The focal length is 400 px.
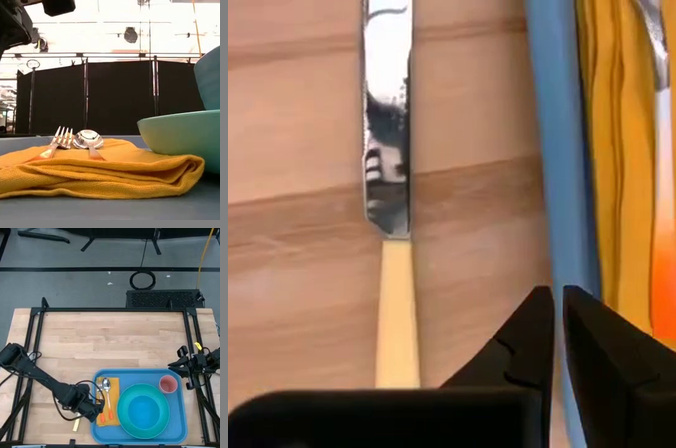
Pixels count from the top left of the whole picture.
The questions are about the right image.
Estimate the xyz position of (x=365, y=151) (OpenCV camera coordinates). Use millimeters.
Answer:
(-29, -25, 147)

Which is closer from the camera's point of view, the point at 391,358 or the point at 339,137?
the point at 339,137

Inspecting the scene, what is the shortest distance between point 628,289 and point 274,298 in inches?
5.64

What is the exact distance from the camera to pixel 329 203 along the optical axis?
0.155 m

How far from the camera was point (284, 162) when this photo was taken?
0.491 feet

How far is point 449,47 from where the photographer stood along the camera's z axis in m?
0.138

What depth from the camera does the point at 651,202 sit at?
150 mm

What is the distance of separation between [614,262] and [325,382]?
0.444 feet

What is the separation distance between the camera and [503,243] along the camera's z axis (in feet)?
0.542

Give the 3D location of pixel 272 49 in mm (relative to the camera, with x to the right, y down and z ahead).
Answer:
(-56, -55, 137)

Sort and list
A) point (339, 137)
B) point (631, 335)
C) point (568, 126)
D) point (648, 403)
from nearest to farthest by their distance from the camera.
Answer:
point (648, 403) < point (631, 335) < point (568, 126) < point (339, 137)

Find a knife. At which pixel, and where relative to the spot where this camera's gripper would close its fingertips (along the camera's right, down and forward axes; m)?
[391,213], offset (-0.049, -0.024, 0.049)

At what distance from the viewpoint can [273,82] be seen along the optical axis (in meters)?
0.141

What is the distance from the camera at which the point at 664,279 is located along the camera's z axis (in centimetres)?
16.5

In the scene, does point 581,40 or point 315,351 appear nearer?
point 581,40

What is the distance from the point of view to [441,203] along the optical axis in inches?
6.23

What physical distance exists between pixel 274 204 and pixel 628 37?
0.443 ft
